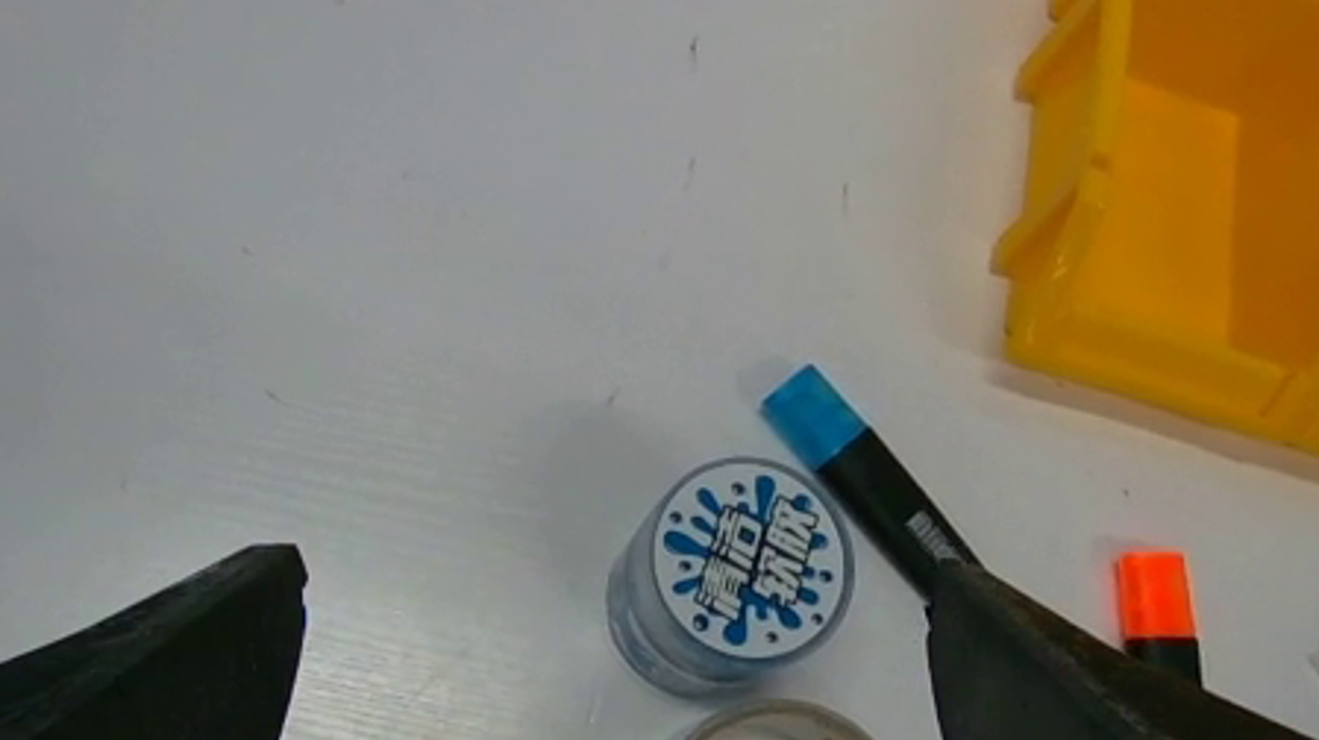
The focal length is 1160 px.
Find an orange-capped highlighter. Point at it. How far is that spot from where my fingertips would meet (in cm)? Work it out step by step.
Where the fingertips would meet: pixel (607, 580), depth ≈ 14.9 cm
Orange-capped highlighter: pixel (1155, 579), depth ≈ 42.5 cm
Forward = object depth - fingertip depth = 42.5 - 14.9 = 27.6 cm
Right of the fingertips ≈ 19.1 cm
Down from the fingertips ≈ 3.1 cm
Total distance = √(forward² + right² + down²) = √(27.6² + 19.1² + 3.1²) = 33.7 cm
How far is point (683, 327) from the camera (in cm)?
43.5
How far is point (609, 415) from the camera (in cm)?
41.8
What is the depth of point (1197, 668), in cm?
41.7
